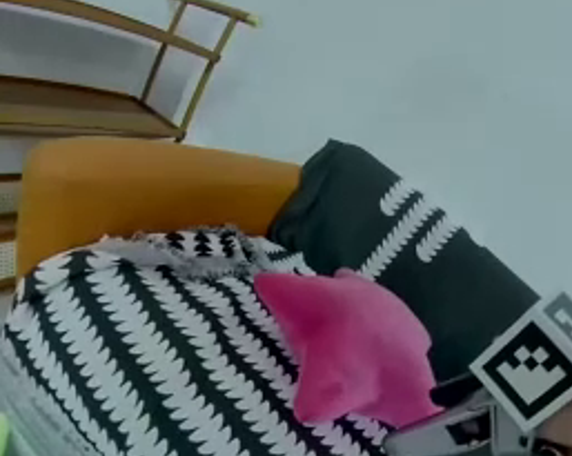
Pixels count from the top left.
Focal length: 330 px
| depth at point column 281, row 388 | 15.9 in |
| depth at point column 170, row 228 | 21.7 in |
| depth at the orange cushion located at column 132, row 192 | 18.5 in |
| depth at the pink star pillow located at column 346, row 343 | 14.9 in |
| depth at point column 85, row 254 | 16.5 in |
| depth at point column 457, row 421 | 8.3 in |
